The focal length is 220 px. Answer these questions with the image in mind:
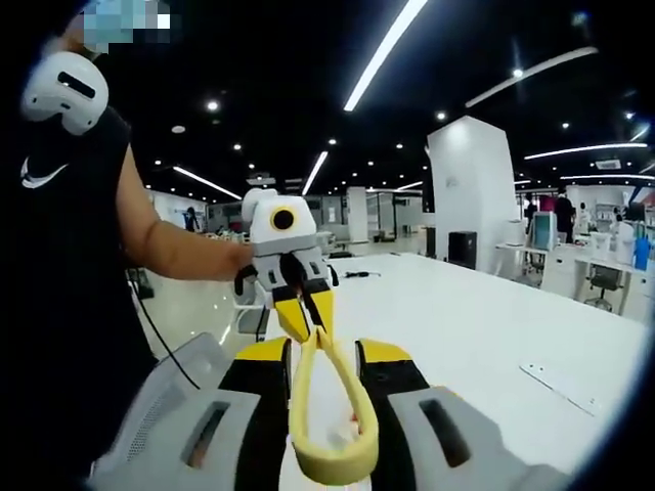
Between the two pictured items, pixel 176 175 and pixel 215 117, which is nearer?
pixel 215 117

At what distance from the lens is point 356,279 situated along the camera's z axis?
3.950ft

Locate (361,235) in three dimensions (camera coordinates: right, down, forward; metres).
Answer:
(0.999, -0.288, 5.742)

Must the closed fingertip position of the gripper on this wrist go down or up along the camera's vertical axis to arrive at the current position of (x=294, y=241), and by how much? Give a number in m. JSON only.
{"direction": "up", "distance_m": 0.061}

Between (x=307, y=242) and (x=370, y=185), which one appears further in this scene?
(x=370, y=185)

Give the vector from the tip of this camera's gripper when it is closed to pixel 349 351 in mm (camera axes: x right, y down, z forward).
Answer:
(54, 220, 391)

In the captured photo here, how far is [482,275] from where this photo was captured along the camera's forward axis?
3.290 ft

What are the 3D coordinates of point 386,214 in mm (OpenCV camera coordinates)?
(1679, -875, 5673)

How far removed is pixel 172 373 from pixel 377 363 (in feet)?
1.122

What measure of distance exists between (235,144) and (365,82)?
2944mm

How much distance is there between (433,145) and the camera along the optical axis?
3.009m

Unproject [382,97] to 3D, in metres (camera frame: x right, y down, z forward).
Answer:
(0.799, -2.060, 2.400)

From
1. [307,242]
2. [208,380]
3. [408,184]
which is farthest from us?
[408,184]

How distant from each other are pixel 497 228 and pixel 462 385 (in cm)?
298.9

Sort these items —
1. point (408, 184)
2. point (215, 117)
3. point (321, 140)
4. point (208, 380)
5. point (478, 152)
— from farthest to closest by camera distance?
point (408, 184), point (321, 140), point (215, 117), point (478, 152), point (208, 380)

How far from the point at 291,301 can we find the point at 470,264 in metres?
2.950

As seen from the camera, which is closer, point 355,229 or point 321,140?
point 321,140

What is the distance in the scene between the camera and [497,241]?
2324 mm

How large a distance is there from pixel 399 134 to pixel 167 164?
5.114m

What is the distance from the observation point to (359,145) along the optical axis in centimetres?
412.1

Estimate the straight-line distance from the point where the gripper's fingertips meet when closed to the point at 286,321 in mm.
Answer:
63

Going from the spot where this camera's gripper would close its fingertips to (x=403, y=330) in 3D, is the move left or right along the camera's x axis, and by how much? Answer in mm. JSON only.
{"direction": "right", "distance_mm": 230}

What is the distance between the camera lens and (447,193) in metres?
2.885

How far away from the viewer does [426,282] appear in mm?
1023

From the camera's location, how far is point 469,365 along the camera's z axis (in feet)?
1.189

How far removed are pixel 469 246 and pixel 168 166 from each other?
19.772 ft

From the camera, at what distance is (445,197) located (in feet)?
9.614
